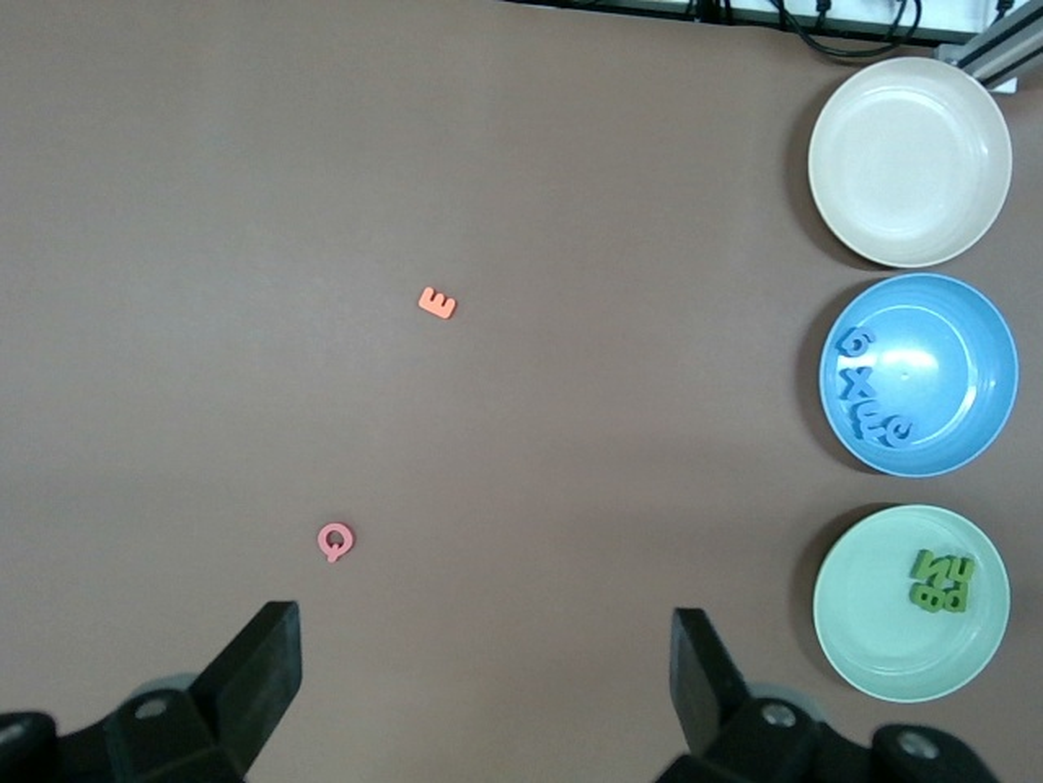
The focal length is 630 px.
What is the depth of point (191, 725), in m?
0.100
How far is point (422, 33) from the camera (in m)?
0.601
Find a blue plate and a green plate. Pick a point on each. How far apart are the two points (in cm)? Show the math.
Blue plate: pixel (918, 374), depth: about 62.8 cm
Green plate: pixel (900, 648), depth: about 63.7 cm
Offset across the image: about 27.9 cm
Depth offset = 63.7 - 62.8 = 0.9 cm
Straight-line distance = sqrt(offset across the image^2 + depth offset^2) = sqrt(27.9^2 + 0.9^2) = 27.9 cm
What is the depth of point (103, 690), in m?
0.619
